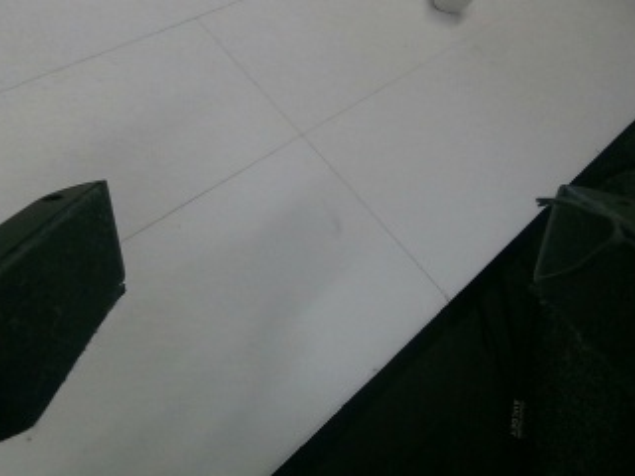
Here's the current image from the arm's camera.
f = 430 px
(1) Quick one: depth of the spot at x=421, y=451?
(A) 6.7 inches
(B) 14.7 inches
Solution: (A) 6.7 inches
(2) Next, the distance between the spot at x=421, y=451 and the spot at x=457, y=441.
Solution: 0.7 inches.
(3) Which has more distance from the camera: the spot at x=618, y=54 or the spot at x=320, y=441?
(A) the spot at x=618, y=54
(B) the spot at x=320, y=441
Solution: (A) the spot at x=618, y=54
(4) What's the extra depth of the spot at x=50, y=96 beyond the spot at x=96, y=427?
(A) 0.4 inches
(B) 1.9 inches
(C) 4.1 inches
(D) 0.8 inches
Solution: (B) 1.9 inches
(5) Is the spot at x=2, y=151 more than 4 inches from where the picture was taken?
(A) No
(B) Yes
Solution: (B) Yes
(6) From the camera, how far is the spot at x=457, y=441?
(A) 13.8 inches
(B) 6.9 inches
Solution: (B) 6.9 inches
